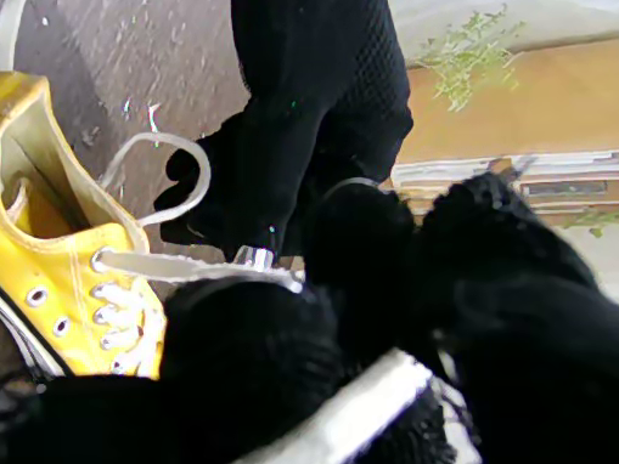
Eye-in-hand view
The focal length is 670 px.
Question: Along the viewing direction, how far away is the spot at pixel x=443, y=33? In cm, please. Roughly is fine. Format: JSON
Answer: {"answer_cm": 74}

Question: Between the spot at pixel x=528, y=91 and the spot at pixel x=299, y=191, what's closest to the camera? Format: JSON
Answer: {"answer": "spot at pixel x=299, y=191"}

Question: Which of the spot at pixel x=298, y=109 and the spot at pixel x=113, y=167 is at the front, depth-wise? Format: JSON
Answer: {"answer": "spot at pixel x=298, y=109"}

